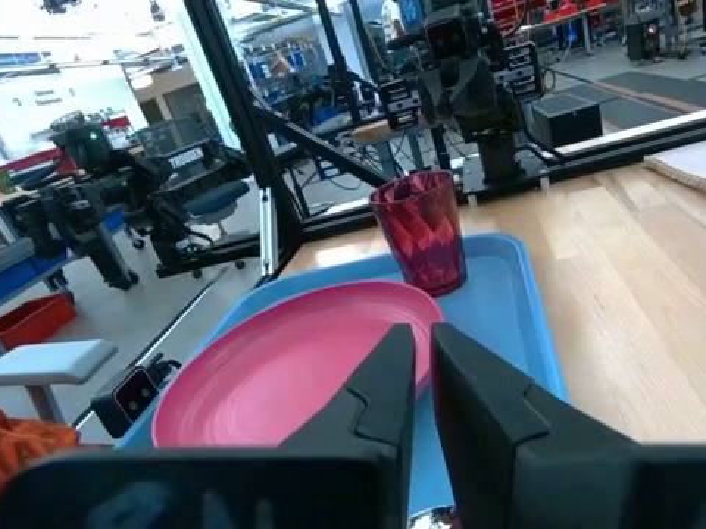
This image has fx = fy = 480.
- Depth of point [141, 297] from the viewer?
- 368.6 cm
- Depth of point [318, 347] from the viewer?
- 47.4 cm
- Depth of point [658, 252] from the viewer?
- 44.2 cm
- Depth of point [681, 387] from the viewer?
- 29.3 cm
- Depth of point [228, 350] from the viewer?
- 48.8 cm
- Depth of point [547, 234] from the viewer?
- 55.7 cm
